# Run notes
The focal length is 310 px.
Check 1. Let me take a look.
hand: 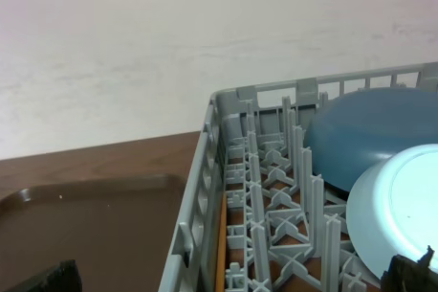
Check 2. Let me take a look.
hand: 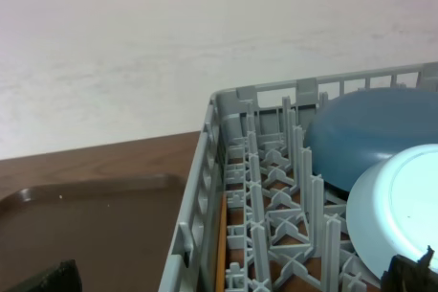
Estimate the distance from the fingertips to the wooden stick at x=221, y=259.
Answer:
approximately 20.9 cm
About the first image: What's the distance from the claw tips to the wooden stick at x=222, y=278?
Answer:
approximately 19.2 cm
